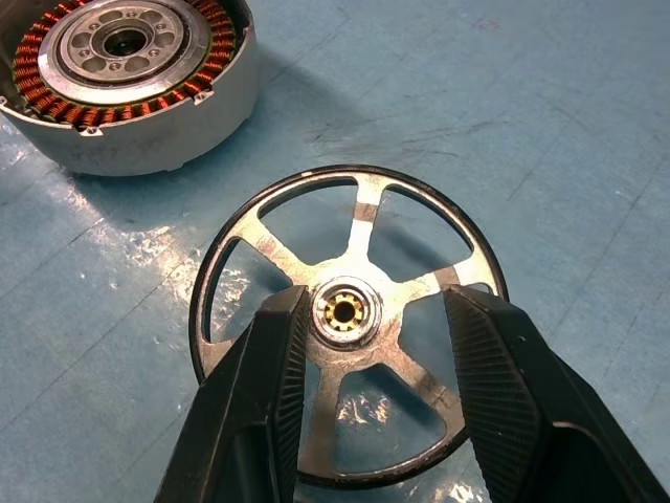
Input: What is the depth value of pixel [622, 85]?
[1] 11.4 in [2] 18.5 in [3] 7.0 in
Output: 3
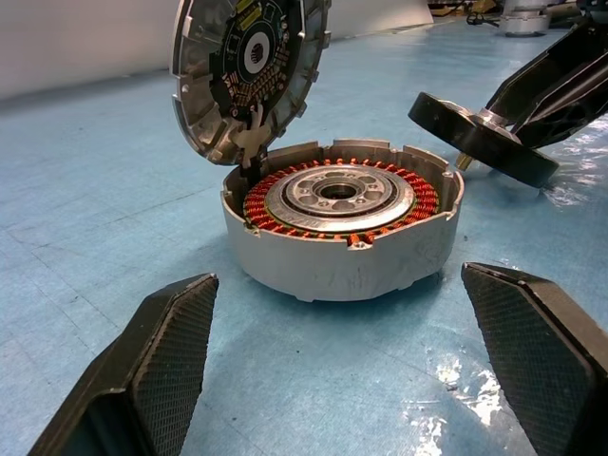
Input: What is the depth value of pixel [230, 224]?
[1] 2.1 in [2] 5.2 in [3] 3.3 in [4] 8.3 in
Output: 2
